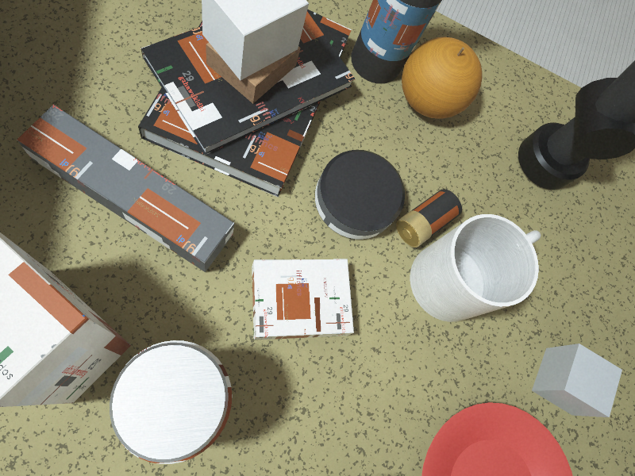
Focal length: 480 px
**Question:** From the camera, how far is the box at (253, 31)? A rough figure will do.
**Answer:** 382 millimetres

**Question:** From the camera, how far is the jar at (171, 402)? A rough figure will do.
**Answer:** 296 millimetres

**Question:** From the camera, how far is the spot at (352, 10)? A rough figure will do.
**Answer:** 572 millimetres

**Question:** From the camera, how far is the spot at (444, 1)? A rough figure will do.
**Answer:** 1444 millimetres

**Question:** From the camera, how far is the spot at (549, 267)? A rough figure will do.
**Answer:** 519 millimetres

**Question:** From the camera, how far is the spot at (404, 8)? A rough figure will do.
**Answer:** 443 millimetres

